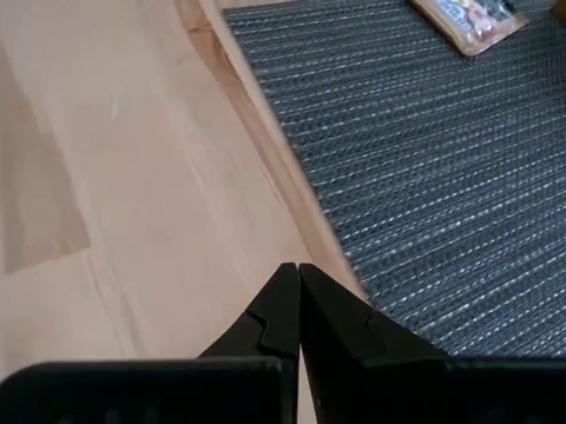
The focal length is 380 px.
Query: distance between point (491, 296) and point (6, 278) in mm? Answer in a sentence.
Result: Point (491, 296) and point (6, 278) sit about 204 millimetres from each other.
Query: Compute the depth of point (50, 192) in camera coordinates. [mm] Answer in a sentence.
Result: The distance between the camera and point (50, 192) comes out to 152 millimetres.
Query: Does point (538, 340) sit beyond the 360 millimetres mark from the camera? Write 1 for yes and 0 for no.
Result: 0
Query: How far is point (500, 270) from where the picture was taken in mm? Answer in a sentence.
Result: In this image, the depth of point (500, 270) is roughly 191 millimetres.
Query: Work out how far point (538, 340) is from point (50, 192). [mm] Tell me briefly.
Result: Straight-line distance, point (538, 340) to point (50, 192): 223 millimetres.
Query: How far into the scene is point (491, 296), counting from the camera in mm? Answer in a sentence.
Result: The estimated depth of point (491, 296) from the camera is 183 millimetres.
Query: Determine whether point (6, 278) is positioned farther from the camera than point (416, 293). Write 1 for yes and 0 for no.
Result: 0
